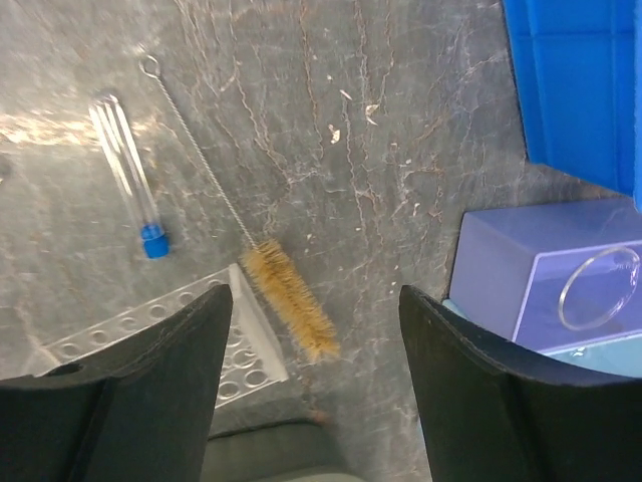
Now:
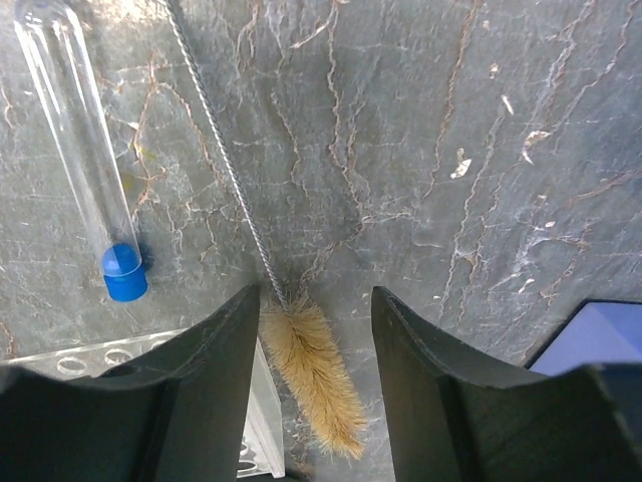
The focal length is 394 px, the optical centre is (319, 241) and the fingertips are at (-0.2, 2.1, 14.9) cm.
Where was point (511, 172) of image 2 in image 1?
[366, 132]
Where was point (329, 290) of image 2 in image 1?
[284, 236]
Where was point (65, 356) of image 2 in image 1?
[124, 317]
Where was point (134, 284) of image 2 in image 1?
[161, 246]
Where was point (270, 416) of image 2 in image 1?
[265, 332]
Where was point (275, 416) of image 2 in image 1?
[269, 333]
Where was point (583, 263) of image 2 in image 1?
[446, 185]
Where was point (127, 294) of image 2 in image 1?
[158, 252]
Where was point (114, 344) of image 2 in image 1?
[154, 302]
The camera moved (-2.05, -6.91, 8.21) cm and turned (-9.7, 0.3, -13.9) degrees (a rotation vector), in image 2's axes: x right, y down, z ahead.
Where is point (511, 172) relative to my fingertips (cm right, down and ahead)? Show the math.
Same point in image 1: (366, 132)
Lens distortion: small
Without the rotation = (366, 132) rotated by (9.7, -0.3, 13.9) degrees = (401, 72)
Shift in x = 401 − 511 = -110 px
Pixels from centre = 401 − 319 = 82 px
Depth = (focal length × move right − pixels from centre × move ahead) / shift = (394 × (-2.05) − 82 × 8.21) / (-110) = (-807.7 − 673.22) / (-110) = -1480.92 / (-110) = 13.5 cm
Right of the camera = (x − centre x) × depth / focal length = (511 − 319) × 13.5 / 394 = 6.6 cm
Down from the camera = (y − centre y) × depth / focal length = (172 − 241) × 13.5 / 394 = -2.4 cm
From the fingertips = (right, down, depth) − fingertips = (6.6, -2.4, 13.5) − (-0.2, 2.1, 14.9) = (6.8, -4.5, -1.4) cm
Would the fingertips close on that exact spot? no
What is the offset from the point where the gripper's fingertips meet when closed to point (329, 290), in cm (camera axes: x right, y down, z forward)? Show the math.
Same point in image 1: (284, 236)
Lens distortion: small
Without the rotation = (284, 236) rotated by (9.7, -0.3, 13.9) degrees = (292, 160)
Shift in y = 160 − 290 = -130 px
Pixels from centre = 160 − 241 = -81 px
Depth = (focal length × move down − pixels from centre × move ahead) / shift = (394 × (-6.91) − (-81) × 8.21) / (-130) = (-2722.54 − (-665.01)) / (-130) = -2057.53 / (-130) = 15.8 cm
Right of the camera = (x − centre x) × depth / focal length = (329 − 319) × 15.8 / 394 = 0.4 cm
Down from the camera = (y − centre y) × depth / focal length = (290 − 241) × 15.8 / 394 = 2.0 cm
From the fingertips = (right, down, depth) − fingertips = (0.4, 2.0, 15.8) − (-0.2, 2.1, 14.9) = (0.6, -0.1, 0.9) cm
Would the fingertips close on that exact spot? maybe
